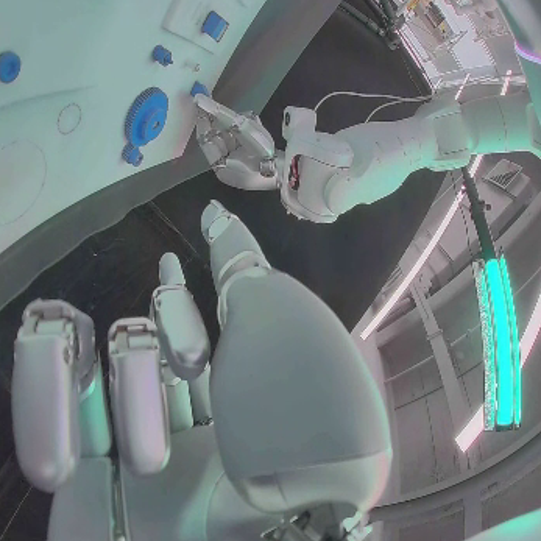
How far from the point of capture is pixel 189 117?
301 mm

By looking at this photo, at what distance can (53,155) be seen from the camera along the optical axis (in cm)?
10.5

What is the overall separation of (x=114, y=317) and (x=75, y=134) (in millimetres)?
621

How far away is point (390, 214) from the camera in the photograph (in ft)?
3.77

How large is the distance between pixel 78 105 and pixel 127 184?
0.16m

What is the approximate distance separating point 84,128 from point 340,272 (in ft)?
3.95

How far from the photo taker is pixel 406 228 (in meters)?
1.21

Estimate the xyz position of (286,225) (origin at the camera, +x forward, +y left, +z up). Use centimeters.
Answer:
(105.8, -8.0, 18.1)

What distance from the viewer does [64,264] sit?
461 millimetres

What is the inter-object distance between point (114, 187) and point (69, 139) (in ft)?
0.41

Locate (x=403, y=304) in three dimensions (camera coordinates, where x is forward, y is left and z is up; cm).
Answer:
(272.1, -190.1, -33.7)

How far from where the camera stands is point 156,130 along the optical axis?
0.21 meters

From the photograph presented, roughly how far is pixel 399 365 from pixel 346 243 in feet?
7.42

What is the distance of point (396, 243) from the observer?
121.5 centimetres

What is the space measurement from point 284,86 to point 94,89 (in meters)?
0.74

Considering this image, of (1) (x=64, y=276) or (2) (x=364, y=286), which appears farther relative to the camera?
(2) (x=364, y=286)

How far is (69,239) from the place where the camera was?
0.19 metres

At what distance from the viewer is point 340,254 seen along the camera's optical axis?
1.16 metres

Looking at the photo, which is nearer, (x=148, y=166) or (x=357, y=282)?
(x=148, y=166)

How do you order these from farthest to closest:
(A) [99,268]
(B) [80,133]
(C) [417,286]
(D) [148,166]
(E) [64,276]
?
(C) [417,286] > (A) [99,268] > (E) [64,276] > (D) [148,166] > (B) [80,133]

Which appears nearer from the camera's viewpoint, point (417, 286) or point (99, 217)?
point (99, 217)

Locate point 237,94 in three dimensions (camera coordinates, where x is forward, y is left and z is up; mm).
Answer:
(407, 58, 313)

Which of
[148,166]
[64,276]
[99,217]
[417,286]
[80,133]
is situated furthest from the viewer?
[417,286]
